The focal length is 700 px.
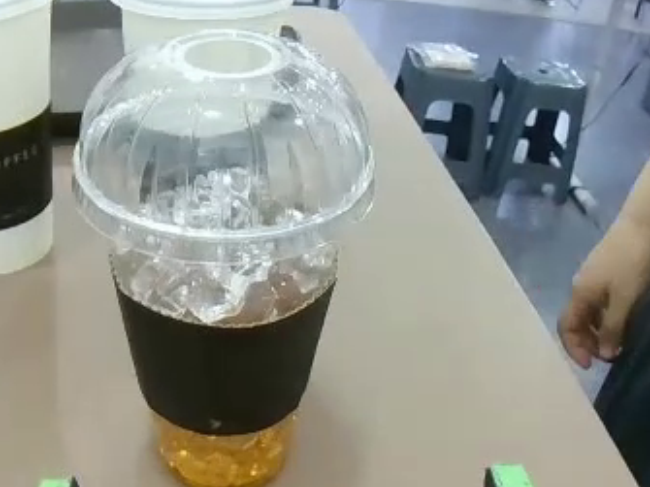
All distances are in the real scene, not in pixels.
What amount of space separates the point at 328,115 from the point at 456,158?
2.19 meters

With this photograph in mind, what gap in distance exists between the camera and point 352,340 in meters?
0.36

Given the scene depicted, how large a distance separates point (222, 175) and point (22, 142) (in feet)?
0.67

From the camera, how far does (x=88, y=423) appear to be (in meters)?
0.30

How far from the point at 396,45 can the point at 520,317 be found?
319.7cm

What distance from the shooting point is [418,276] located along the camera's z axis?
41.6 centimetres

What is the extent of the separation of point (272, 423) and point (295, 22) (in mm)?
630

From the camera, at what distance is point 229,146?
0.18 meters

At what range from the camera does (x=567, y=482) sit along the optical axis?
0.30m

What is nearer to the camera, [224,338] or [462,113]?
[224,338]

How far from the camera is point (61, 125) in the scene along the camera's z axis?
19.37 inches

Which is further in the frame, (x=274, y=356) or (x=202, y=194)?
(x=274, y=356)

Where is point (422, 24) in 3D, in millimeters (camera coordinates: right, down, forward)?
(540, -1246, 3821)

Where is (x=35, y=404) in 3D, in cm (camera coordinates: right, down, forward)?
(-13.6, 7.4, 30.3)

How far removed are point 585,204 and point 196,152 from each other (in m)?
2.28

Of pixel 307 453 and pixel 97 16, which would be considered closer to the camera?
pixel 307 453

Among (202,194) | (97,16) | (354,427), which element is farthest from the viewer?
(97,16)

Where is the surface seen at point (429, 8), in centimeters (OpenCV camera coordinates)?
(63.4, -145.0, 412.8)

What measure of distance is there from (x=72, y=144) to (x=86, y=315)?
0.20 metres

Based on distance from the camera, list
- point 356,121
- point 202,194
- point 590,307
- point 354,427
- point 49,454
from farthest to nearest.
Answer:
1. point 590,307
2. point 354,427
3. point 49,454
4. point 356,121
5. point 202,194

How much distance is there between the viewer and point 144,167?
0.597ft

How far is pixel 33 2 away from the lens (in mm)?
298

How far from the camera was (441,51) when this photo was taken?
7.160 feet
